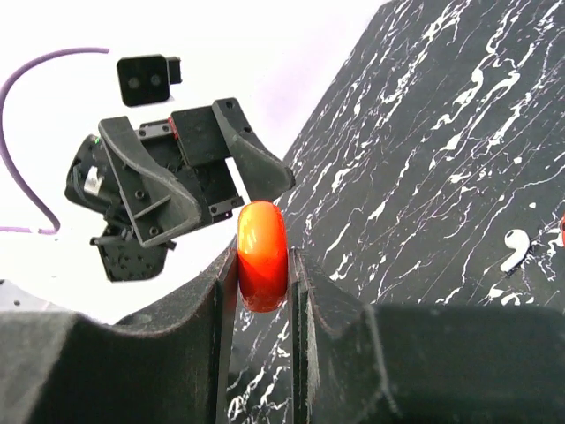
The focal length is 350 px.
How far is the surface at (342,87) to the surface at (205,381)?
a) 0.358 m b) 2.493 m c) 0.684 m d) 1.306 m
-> c
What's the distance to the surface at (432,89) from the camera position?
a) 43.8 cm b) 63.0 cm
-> a
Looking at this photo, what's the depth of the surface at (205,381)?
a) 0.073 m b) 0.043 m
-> a
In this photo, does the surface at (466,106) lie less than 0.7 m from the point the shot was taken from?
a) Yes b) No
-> a
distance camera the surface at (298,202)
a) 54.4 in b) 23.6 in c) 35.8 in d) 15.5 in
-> b
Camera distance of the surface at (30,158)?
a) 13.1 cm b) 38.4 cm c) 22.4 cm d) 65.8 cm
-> d
